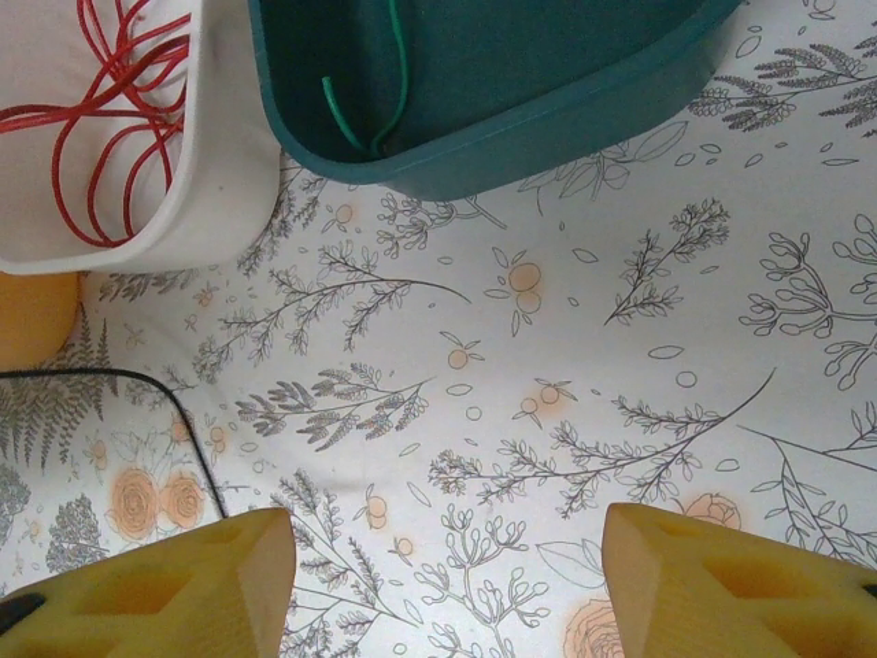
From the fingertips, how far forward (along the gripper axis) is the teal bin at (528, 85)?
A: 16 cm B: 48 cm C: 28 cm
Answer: A
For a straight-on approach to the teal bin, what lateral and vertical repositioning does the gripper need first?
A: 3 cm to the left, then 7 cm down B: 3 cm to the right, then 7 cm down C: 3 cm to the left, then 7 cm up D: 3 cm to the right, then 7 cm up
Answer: D
